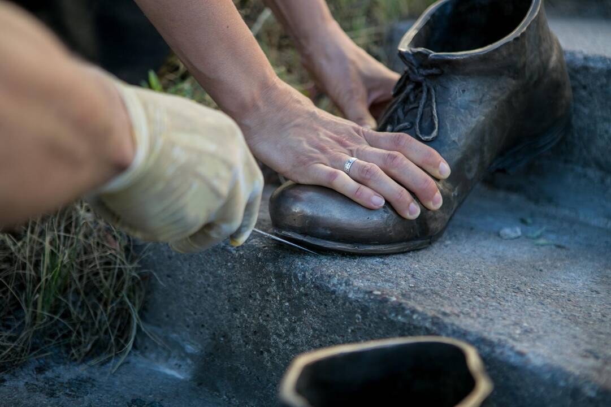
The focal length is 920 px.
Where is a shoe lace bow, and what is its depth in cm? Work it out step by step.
Position in the image: (410, 95)
Edges: (411, 53), (419, 137)
Apparent span = √((419 − 411)² + (137 − 53)²) = 84 px
True span ≈ 8.0 cm
Depth = focal length × true span ÷ apparent span = 920 × 8.0 ÷ 84 = 87.6 cm
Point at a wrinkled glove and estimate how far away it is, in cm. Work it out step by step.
Position in the image: (182, 175)
Edges: (117, 82), (234, 245)
Apparent span = √((234 − 117)² + (245 − 82)²) = 201 px
True span ≈ 13.7 cm
Depth = focal length × true span ÷ apparent span = 920 × 13.7 ÷ 201 = 62.7 cm
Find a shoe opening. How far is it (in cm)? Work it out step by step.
Position in the image: (389, 377)
Edges: (297, 382), (469, 371)
Apparent span = √((469 − 297)² + (382 − 371)²) = 172 px
True span ≈ 11.3 cm
Depth = focal length × true span ÷ apparent span = 920 × 11.3 ÷ 172 = 60.4 cm
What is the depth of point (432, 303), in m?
0.72
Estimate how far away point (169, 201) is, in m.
0.62
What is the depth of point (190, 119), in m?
0.63
